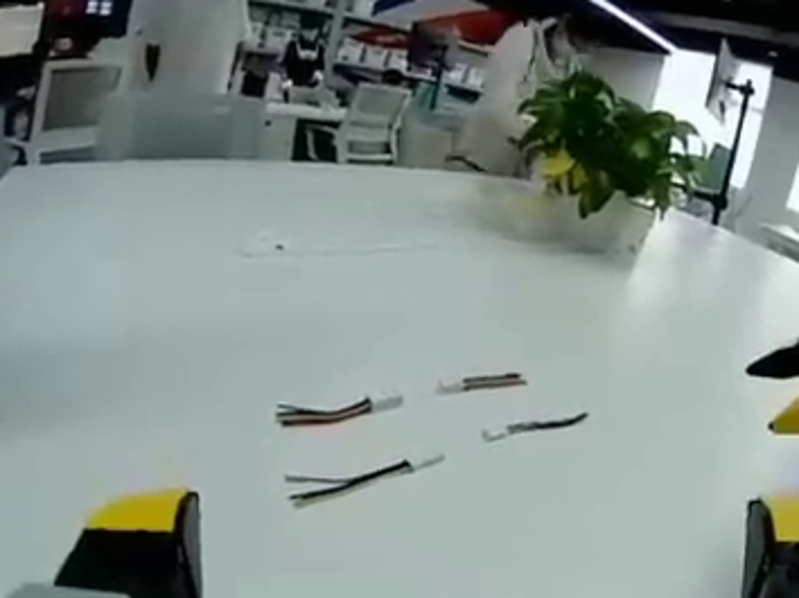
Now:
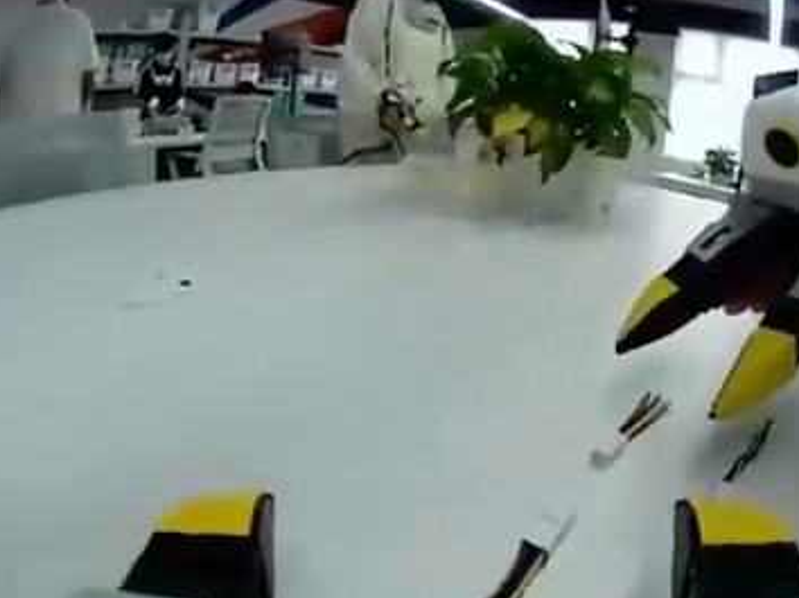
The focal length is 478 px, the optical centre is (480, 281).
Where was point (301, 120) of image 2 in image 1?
[439, 114]
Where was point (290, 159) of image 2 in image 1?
[421, 150]
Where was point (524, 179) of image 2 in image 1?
[567, 213]
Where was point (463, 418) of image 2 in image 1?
[392, 349]
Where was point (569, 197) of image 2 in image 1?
[603, 235]
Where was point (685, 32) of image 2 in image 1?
out of view
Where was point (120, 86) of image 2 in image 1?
[270, 51]
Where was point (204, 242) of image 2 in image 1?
[303, 220]
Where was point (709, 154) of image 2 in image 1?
out of view
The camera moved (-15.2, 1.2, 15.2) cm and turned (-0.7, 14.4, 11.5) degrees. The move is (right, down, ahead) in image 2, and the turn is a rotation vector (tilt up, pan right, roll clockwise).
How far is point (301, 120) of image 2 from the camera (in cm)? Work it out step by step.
Match in image 1: (439, 114)
Lens distortion: too large to triangulate
Estimated depth ~ 294.5 cm
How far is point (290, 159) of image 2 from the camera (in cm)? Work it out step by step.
Match in image 1: (421, 150)
Lens distortion: too large to triangulate
Estimated depth ~ 275.3 cm
